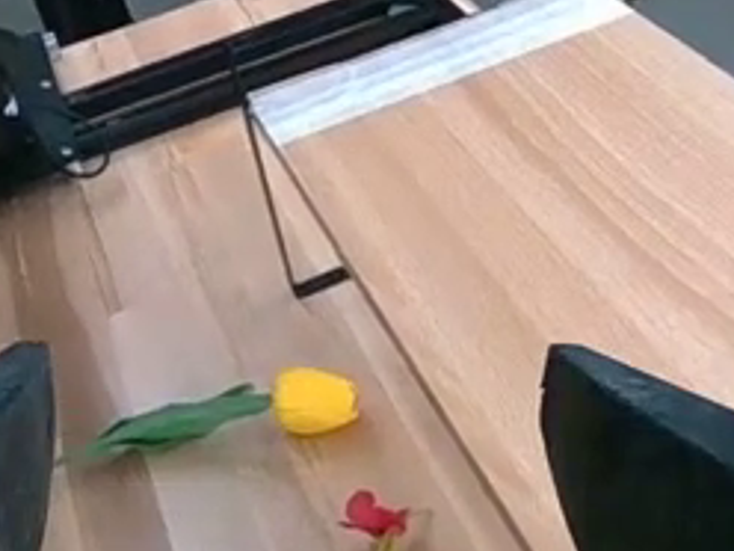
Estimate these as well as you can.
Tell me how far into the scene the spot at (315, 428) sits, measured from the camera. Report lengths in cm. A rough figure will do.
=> approximately 51 cm
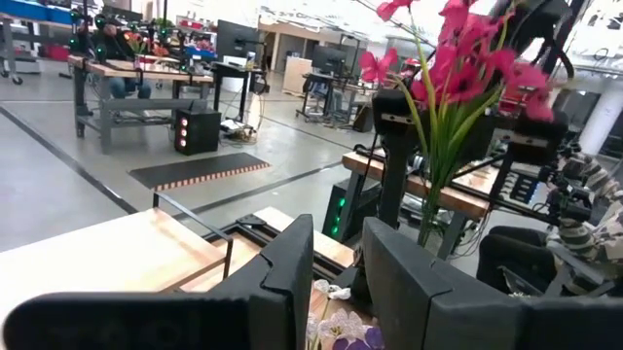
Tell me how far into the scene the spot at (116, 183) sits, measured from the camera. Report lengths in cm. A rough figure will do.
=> approximately 270 cm
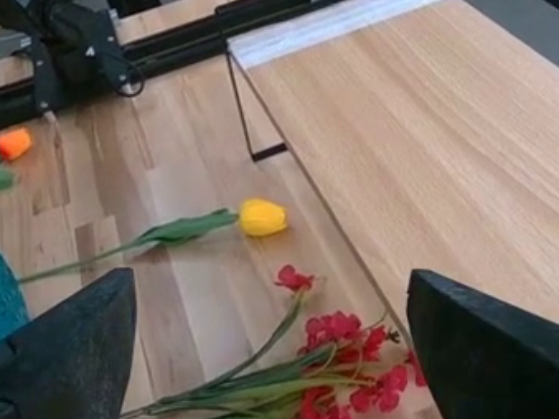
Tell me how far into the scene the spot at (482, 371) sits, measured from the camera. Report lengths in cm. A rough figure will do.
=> approximately 8 cm
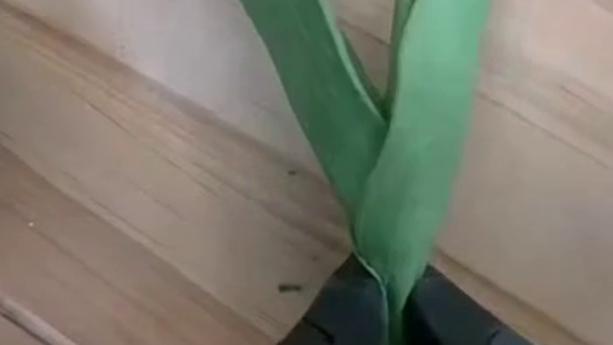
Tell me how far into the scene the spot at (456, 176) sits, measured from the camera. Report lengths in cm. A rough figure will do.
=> approximately 10 cm
